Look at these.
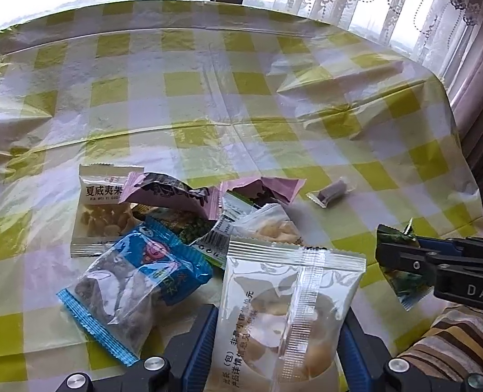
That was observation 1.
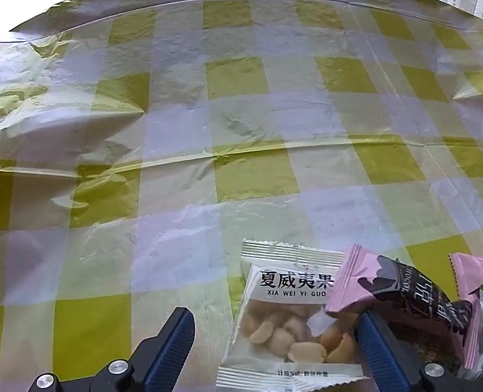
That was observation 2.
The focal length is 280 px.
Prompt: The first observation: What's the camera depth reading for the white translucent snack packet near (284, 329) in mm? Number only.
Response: 85

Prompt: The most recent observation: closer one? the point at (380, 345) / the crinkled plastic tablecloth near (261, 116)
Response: point at (380, 345)

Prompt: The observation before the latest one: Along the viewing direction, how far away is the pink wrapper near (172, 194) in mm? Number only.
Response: 217

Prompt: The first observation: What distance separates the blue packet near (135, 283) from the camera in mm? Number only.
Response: 170

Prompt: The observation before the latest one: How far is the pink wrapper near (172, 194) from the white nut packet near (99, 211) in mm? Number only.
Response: 69

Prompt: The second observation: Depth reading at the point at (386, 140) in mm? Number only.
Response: 219

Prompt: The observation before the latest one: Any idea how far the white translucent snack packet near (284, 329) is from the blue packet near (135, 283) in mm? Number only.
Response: 121

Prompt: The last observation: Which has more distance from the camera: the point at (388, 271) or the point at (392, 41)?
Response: point at (392, 41)

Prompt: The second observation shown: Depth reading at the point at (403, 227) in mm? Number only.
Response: 164

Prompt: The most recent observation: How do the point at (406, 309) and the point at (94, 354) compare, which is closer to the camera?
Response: point at (406, 309)

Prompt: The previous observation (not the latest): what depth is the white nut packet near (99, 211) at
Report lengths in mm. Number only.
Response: 217

